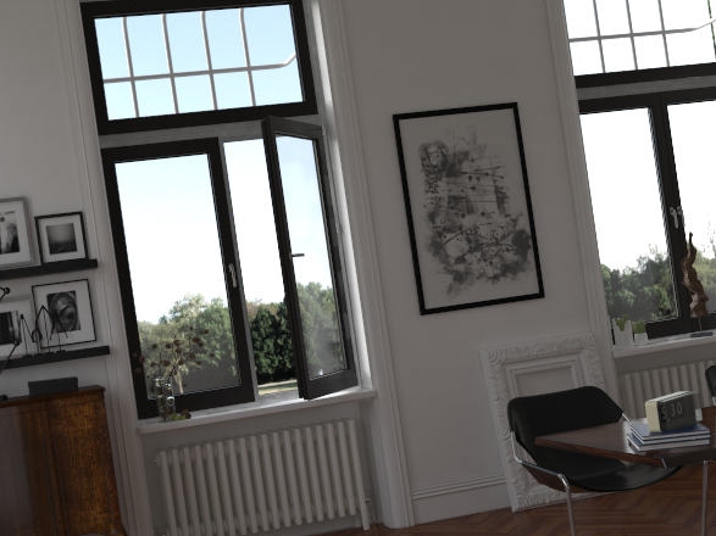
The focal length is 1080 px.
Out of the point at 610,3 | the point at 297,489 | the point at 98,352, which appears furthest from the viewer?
the point at 610,3

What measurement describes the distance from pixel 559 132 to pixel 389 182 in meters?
1.27

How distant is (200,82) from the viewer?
707cm

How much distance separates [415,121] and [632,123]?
1.79m

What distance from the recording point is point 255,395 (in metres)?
7.01

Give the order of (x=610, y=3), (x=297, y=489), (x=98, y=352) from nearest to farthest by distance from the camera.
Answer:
1. (x=98, y=352)
2. (x=297, y=489)
3. (x=610, y=3)

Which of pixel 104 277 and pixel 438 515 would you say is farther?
pixel 438 515

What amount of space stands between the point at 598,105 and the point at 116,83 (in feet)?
11.2

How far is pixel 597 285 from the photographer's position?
7.50m

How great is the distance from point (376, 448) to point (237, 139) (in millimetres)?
2232

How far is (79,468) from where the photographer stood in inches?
226

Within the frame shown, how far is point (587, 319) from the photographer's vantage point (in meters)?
7.49

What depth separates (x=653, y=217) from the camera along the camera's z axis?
803 centimetres

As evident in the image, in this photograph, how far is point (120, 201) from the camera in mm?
6840

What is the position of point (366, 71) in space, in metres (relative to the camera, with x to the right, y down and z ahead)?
(0.05, -1.28, 7.12)

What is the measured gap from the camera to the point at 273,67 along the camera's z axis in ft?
23.7

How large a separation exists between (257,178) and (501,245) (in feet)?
11.8

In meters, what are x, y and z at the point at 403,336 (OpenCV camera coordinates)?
(0.29, 0.45, 7.07)

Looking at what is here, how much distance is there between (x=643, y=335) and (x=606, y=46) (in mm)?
2080

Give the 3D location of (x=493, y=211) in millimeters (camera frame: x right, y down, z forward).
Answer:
(889, -372, 7316)

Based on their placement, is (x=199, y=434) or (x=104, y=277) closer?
(x=104, y=277)

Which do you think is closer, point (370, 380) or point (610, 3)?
point (370, 380)

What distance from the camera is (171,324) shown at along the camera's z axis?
6.89m
